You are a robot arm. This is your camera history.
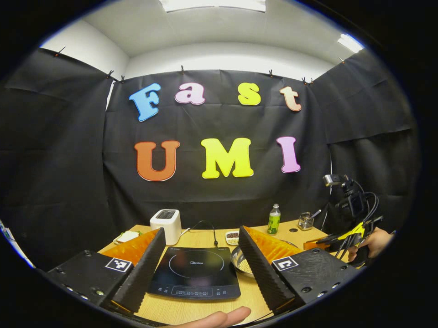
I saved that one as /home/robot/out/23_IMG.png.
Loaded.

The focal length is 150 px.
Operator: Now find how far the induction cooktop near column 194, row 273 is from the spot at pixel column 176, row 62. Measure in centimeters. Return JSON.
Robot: {"result_cm": 190.9}
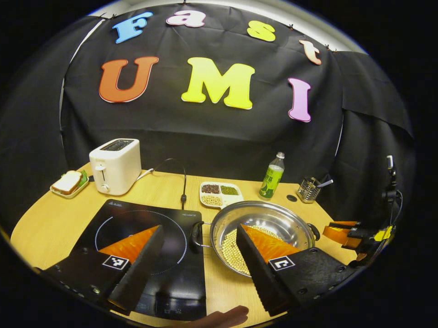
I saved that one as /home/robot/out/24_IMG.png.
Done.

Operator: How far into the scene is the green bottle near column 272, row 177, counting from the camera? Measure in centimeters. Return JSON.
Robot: {"result_cm": 48.2}
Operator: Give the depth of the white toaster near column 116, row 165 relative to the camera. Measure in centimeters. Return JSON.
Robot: {"result_cm": 34.1}
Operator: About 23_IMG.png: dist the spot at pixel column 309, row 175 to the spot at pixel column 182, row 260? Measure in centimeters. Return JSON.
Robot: {"result_cm": 100.2}
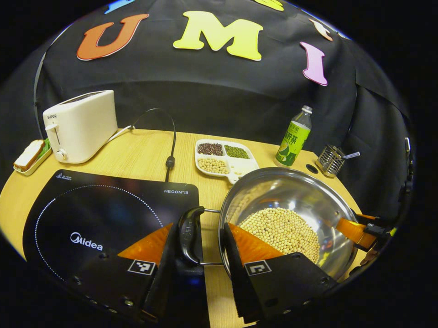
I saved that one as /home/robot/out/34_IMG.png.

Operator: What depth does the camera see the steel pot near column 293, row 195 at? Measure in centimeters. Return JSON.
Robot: {"result_cm": 23.6}
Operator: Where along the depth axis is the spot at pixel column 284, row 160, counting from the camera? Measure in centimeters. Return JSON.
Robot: {"result_cm": 37.9}
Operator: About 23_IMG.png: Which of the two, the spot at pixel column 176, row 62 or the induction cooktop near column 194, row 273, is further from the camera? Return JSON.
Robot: {"result": "spot at pixel column 176, row 62"}
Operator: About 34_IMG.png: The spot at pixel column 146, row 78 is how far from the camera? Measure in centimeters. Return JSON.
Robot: {"result_cm": 38.8}
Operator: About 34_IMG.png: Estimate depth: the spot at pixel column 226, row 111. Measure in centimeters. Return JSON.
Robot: {"result_cm": 53.2}
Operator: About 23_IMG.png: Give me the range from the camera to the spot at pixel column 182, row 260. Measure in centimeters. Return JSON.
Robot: {"result_cm": 41.0}
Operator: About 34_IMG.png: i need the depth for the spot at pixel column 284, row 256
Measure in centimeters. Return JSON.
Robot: {"result_cm": 6.8}
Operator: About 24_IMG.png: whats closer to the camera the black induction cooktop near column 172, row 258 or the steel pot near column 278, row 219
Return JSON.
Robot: {"result": "black induction cooktop"}
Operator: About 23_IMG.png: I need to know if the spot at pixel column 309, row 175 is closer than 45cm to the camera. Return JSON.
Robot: {"result": false}
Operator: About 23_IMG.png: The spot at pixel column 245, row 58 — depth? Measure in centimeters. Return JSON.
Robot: {"result_cm": 122.6}
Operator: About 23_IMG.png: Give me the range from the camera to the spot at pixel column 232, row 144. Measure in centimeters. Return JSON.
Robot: {"result_cm": 97.5}
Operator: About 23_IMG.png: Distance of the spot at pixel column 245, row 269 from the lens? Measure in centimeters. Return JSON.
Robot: {"result_cm": 35.6}
